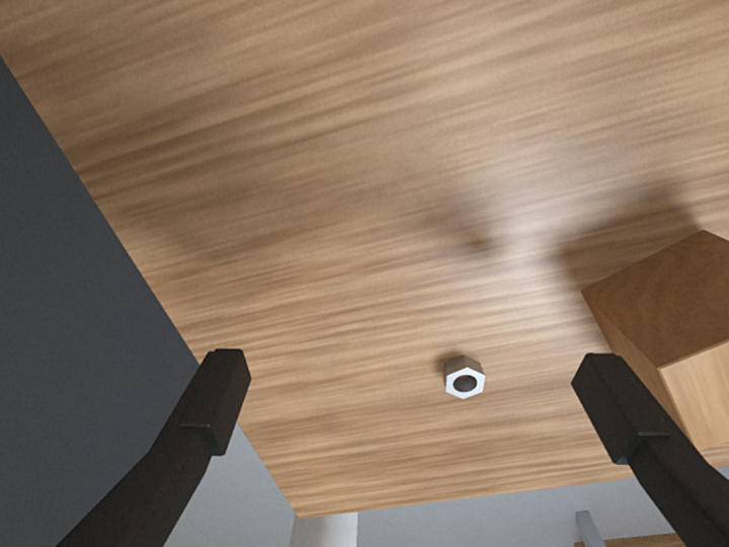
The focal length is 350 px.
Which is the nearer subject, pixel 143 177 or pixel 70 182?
pixel 143 177

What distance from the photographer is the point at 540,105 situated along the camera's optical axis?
10.9 cm

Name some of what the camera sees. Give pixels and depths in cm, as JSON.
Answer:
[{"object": "nut", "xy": [464, 383], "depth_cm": 16.0}, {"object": "block", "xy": [674, 330], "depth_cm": 10.5}]

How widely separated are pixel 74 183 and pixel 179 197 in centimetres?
25.6

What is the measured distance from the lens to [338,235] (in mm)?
132

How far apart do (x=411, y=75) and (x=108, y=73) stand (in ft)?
0.307

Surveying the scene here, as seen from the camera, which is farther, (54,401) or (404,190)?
(54,401)

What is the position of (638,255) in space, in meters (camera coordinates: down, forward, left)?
(-0.007, 0.131, -0.102)

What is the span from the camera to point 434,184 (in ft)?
0.399

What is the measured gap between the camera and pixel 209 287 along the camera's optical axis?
0.144 metres

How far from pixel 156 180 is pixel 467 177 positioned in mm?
109

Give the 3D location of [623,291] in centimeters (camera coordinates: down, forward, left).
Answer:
(0.6, 12.6, -9.3)

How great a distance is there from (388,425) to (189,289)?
0.116m

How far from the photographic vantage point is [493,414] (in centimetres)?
17.3

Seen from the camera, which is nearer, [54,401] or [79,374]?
[54,401]

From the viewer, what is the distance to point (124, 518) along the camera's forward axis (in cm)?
6.6

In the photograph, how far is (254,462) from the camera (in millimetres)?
1581

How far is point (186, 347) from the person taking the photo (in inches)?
15.35
